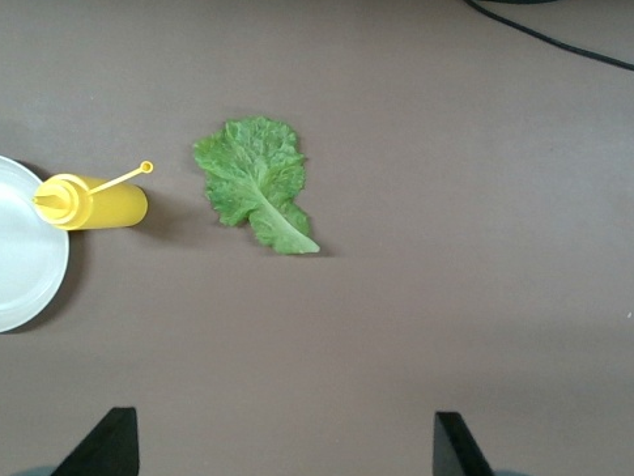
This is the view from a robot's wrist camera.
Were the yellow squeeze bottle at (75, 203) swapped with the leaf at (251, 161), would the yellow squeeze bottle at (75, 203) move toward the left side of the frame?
no
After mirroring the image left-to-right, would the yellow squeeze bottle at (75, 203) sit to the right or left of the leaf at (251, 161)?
right
